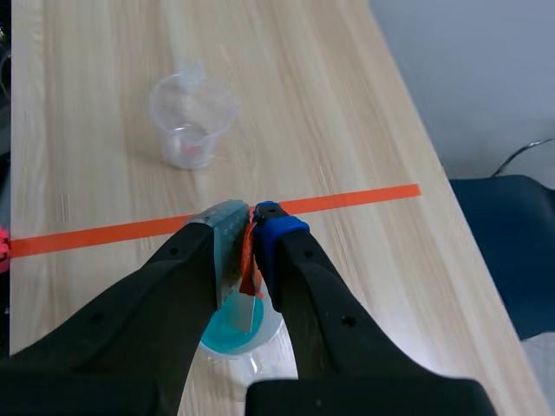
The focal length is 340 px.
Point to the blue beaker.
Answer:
[236, 326]

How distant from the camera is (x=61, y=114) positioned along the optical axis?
426 millimetres

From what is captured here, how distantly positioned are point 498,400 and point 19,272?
23.37 inches

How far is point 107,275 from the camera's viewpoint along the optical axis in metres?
0.371

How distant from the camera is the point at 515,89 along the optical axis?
0.936 metres

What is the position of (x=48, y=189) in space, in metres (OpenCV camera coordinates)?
(-0.271, -0.019, 0.388)

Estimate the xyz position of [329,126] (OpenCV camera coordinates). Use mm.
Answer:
(73, -124, 531)

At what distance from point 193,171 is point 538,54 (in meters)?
0.915

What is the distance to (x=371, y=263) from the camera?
46.3 cm

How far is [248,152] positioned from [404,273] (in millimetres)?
275

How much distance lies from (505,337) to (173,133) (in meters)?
0.524

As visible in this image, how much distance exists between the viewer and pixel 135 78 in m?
0.472

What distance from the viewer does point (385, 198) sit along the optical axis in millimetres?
509

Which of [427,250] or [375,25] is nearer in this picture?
[427,250]

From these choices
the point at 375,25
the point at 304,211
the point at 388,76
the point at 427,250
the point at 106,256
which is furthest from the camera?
the point at 375,25

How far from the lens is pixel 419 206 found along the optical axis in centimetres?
52.1

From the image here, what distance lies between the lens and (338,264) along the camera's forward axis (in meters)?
0.449

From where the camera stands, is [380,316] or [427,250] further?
[427,250]
